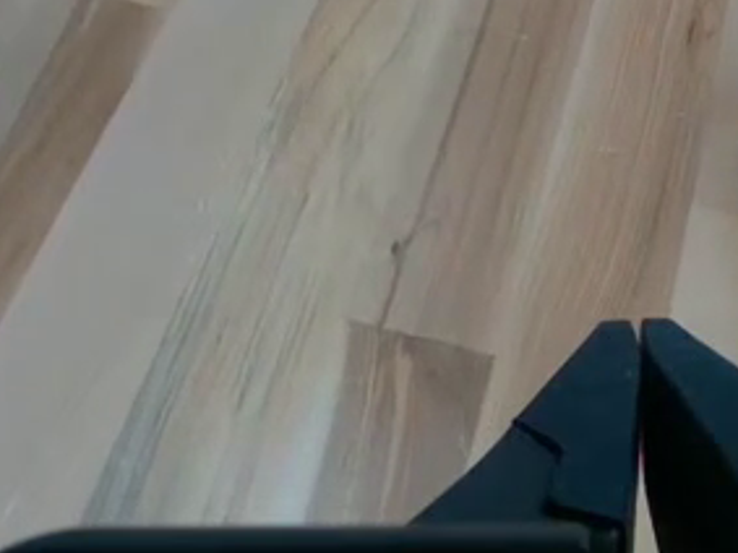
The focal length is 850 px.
Depth estimate for pixel (726, 546), please. Answer in centimeters. Answer in JSON.
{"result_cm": 6.6}

What's the camera depth reading for pixel (71, 82) in centimeters? Answer in JSON.
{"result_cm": 27.8}

As seen in the photo, which lies farther from the camera: pixel (314, 512) or pixel (648, 48)? Answer in JSON.
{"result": "pixel (648, 48)"}

From where this photo was taken, how far away is pixel (679, 19) in centimeters? Answer in JSON.
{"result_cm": 25.8}

How far is pixel (726, 129) from where the picture was taken in centimeters? Answer in JSON.
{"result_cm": 24.1}

So how far away from us is pixel (178, 176) in this picture in centimeters? Answer in JSON.
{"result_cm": 26.1}

Distance between pixel (726, 129) and pixel (314, 512) please
Answer in centimeters. Answer in JSON.
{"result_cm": 15.9}

